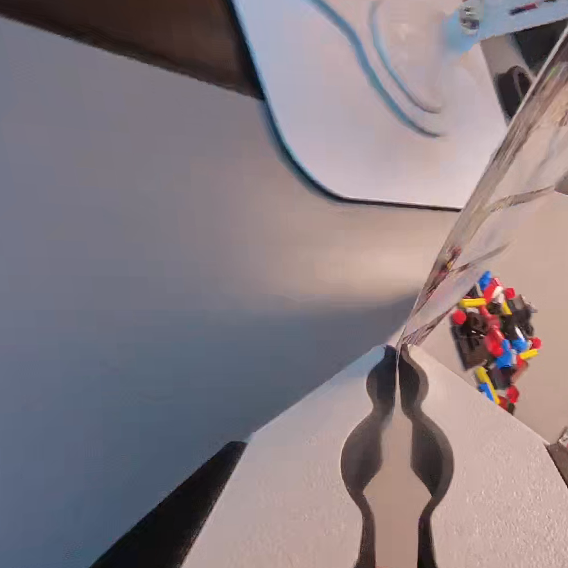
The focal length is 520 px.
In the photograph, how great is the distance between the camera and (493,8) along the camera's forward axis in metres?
0.34

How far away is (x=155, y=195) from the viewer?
19.1 cm

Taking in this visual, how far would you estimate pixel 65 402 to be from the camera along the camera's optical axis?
0.15 m

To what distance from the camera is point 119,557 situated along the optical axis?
0.243ft

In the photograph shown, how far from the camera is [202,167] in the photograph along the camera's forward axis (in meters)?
0.21

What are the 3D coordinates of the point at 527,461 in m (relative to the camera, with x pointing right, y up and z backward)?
(0.043, -0.031, -0.080)

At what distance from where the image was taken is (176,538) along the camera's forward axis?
0.248 ft

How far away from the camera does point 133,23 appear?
21.4cm

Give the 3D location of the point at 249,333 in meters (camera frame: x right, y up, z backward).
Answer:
(-0.011, -0.019, -0.190)

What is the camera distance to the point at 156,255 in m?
0.18

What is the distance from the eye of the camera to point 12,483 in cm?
13.3
